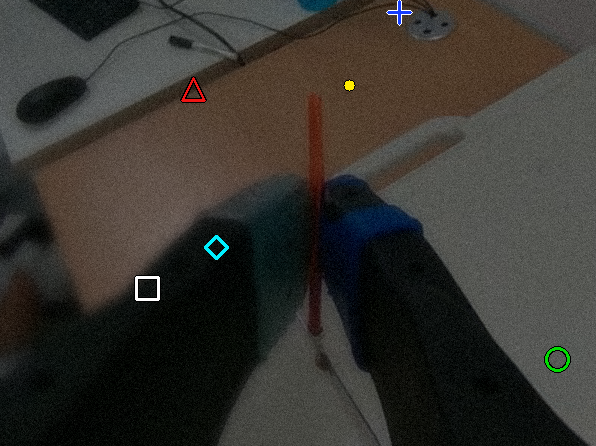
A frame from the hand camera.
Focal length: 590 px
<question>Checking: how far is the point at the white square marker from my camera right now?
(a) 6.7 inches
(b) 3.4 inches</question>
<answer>b</answer>
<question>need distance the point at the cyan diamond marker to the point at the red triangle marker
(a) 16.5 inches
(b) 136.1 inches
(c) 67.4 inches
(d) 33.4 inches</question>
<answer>d</answer>
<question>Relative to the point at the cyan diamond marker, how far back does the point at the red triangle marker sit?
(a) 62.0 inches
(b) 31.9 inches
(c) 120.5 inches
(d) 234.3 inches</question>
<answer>b</answer>
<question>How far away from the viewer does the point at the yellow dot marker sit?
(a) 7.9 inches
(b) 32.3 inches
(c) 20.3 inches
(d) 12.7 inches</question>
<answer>b</answer>
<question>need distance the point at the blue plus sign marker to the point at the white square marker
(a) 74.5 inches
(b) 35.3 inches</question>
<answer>b</answer>
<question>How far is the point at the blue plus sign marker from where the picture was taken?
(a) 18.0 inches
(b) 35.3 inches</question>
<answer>b</answer>
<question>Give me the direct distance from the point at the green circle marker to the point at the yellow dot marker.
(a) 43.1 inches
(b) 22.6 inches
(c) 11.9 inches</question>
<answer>b</answer>
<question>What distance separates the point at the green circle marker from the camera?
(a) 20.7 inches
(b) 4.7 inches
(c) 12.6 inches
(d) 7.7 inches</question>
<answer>c</answer>
